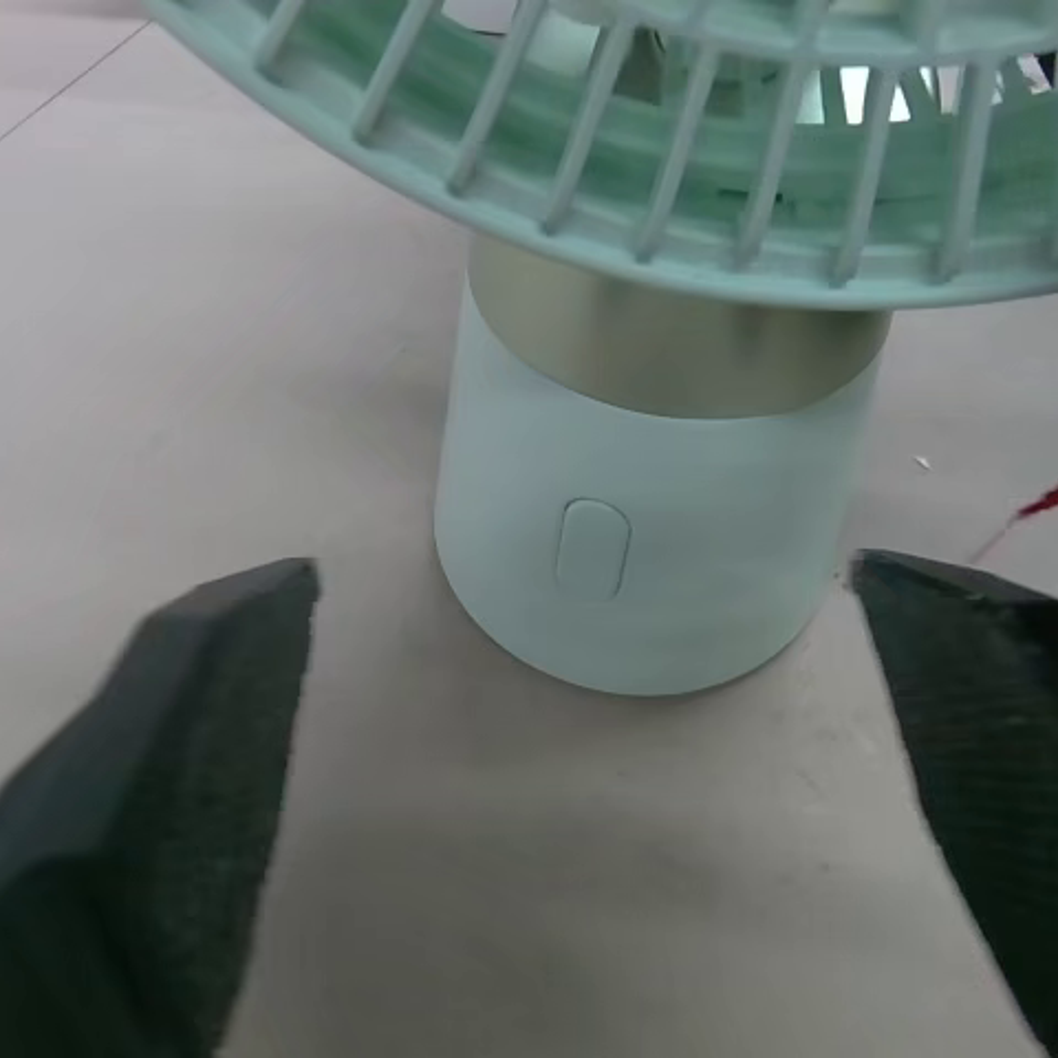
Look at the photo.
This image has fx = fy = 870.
To fit around the small oval button at pixel 591,549, the fingers should spread one centimetre.
The camera's distance to the small oval button at pixel 591,549 comes out to thirteen centimetres.
